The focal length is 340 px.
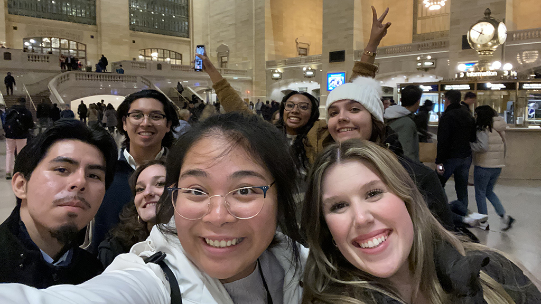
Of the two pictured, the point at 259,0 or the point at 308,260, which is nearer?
the point at 308,260

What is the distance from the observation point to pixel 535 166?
25.3ft

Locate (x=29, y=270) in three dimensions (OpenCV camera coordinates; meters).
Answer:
(-0.91, 0.45, 1.29)

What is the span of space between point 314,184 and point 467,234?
160 cm

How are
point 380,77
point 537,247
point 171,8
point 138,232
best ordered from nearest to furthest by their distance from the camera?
point 138,232, point 537,247, point 380,77, point 171,8

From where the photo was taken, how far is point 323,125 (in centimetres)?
321

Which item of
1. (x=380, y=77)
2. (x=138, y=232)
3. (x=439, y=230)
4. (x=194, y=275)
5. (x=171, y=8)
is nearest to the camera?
(x=194, y=275)

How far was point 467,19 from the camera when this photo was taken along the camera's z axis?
14602mm

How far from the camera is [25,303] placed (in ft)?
2.28

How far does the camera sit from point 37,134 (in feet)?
4.97

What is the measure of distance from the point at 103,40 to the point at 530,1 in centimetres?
2792

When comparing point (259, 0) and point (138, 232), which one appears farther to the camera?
point (259, 0)

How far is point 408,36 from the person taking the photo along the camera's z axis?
23.6 metres

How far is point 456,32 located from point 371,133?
1549 cm

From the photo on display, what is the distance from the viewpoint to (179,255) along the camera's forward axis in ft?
3.62

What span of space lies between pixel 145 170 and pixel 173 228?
810 millimetres

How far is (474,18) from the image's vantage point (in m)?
14.4

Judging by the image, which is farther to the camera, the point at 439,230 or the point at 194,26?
the point at 194,26

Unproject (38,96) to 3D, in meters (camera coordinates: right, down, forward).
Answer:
(-12.25, -2.94, 18.03)

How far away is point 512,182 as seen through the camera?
25.1 ft

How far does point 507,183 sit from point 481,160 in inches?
115

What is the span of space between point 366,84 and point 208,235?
1748 mm

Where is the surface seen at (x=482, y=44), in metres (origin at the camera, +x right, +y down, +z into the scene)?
(5.80, -2.94, 9.35)
